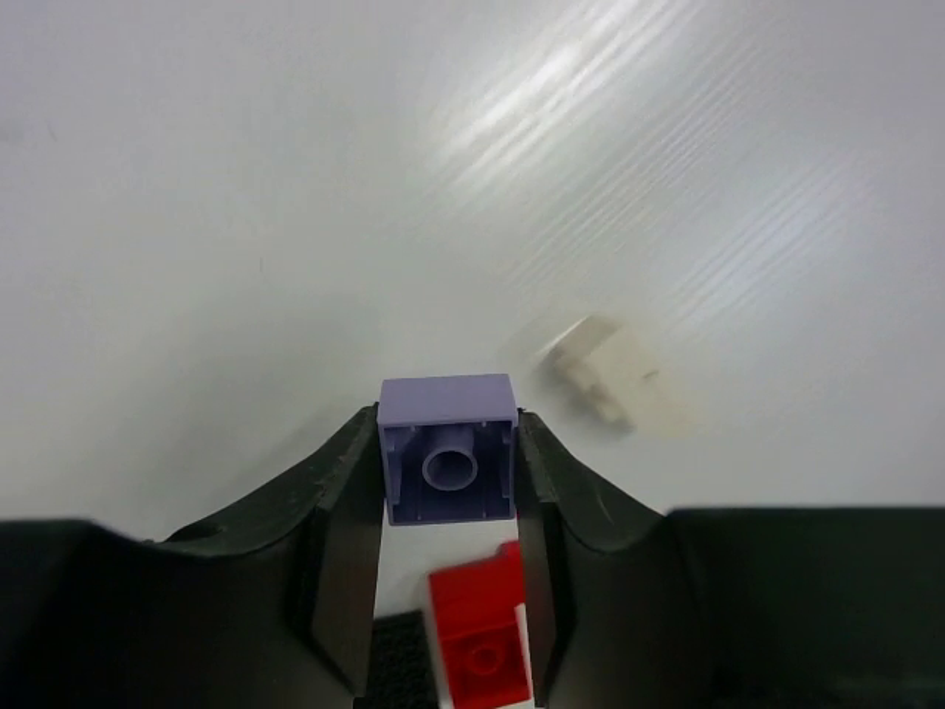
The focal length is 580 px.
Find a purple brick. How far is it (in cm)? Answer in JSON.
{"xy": [448, 427], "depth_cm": 13.0}
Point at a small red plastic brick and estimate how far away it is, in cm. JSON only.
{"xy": [477, 597], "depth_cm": 22.0}
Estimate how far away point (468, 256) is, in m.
0.215
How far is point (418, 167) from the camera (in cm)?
20.7
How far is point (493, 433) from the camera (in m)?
0.133
